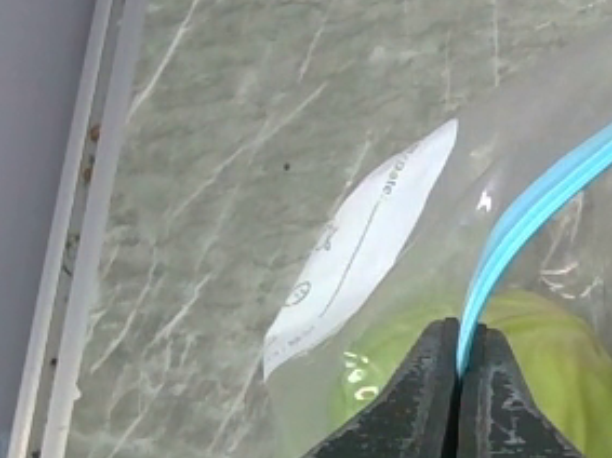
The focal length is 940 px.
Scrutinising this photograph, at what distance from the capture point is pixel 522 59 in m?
0.402

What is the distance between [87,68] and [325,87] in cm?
15.7

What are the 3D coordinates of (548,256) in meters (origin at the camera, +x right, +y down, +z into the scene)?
(0.098, 0.011, 0.369)

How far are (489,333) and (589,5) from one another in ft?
0.994

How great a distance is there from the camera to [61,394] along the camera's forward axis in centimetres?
46.4

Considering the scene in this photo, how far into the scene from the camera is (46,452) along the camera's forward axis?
0.464 m

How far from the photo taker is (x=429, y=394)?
4.29 inches

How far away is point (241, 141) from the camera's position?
45.4 cm

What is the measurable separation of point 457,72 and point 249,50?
109mm

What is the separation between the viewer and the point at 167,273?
1.474 ft

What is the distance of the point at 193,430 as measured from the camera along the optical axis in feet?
1.369

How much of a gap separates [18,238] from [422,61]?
227mm

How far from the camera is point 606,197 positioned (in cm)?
36.5

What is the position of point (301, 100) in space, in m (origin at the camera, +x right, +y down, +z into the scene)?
(0.000, -0.060, 0.446)

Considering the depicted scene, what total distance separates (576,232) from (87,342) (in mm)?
230

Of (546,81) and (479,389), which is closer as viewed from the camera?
(479,389)

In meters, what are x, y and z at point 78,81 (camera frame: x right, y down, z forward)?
(-0.120, -0.081, 0.550)

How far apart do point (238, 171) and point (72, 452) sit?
0.144 m

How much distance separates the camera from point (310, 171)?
432 millimetres
